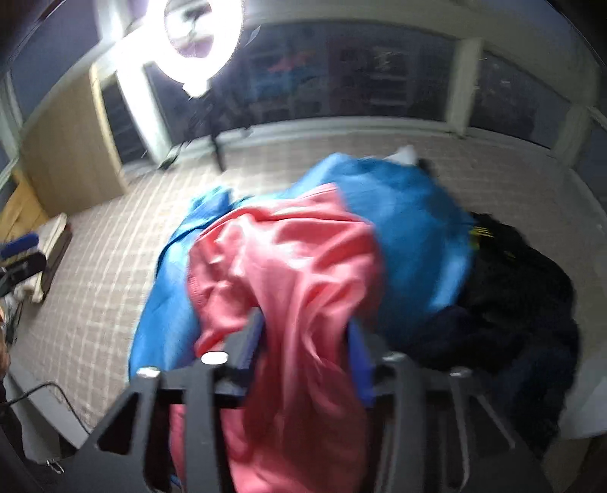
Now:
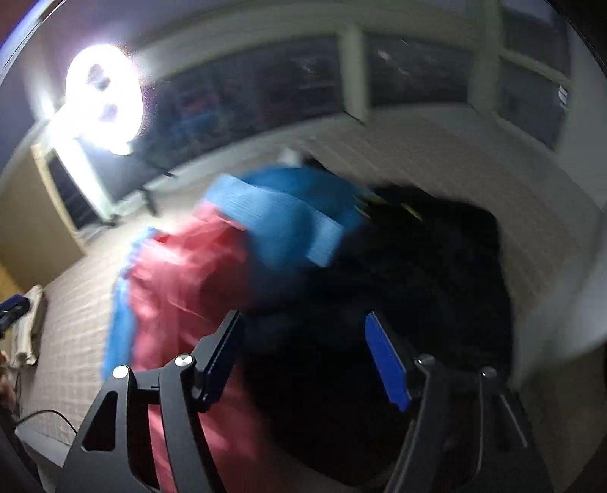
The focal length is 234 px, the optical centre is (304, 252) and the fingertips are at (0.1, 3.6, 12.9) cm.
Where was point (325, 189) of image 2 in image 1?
[442, 205]
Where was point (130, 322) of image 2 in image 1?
[183, 311]
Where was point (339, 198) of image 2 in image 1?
[454, 220]
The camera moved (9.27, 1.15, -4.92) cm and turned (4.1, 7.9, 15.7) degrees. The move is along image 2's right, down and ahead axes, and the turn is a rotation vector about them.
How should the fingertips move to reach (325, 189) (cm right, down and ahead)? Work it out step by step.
In image 1: (442, 205)
Lens distortion: too large to triangulate
Depth by eye ≈ 34.3 cm
Right of the camera ≈ 3.2 cm
Down from the camera ≈ -9.4 cm
From the fingertips = (right, down, depth) - fingertips = (3.2, -9.4, 34.3) - (0.1, 3.6, 12.9) = (3.1, -13.0, 21.4) cm
Between the fingers? no
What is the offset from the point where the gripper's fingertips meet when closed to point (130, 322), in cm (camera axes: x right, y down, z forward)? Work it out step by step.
In image 1: (183, 311)
Lens distortion: too large to triangulate
Depth by eye ≈ 20.3 cm
Right of the camera ≈ -19.7 cm
Down from the camera ≈ 8.0 cm
From the fingertips = (right, down, depth) - fingertips = (-19.7, 8.0, 20.3) - (0.1, 3.6, 12.9) = (-19.8, 4.4, 7.4) cm
Between the fingers? no
